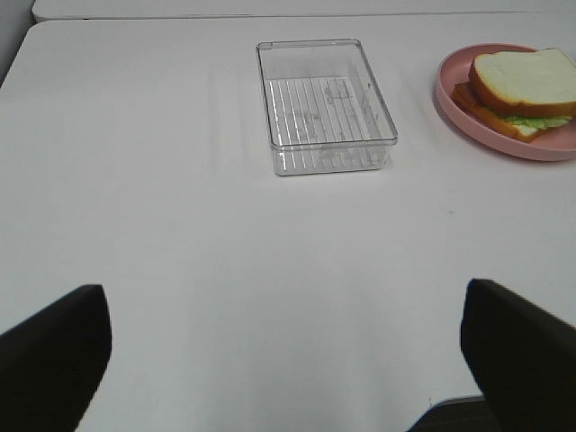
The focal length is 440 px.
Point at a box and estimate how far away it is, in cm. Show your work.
Position in the image: (324, 103)
Edge pixels: (266, 113), (382, 97)
Size in the image = √((382 - 266)² + (113 - 97)²) = 117 px
Actual size ≈ 14.2 cm
Distance = focal length × actual size / size in the image = 440 × 14.2 / 117 = 53.4 cm
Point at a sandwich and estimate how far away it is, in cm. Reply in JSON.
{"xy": [522, 89], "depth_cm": 50.7}
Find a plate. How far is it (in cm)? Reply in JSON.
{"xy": [486, 126], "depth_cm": 53.8}
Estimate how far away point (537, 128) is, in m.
0.512
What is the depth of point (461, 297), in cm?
39.9
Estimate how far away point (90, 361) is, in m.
0.109
